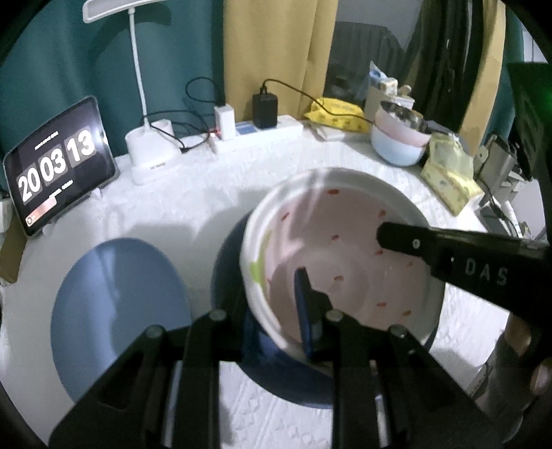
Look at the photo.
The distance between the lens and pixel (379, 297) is 140 millimetres.
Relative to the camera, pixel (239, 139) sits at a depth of 367 millimetres.
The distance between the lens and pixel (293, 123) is 412 millimetres.
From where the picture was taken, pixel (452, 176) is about 273 millimetres away.
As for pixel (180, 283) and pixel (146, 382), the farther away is pixel (180, 283).
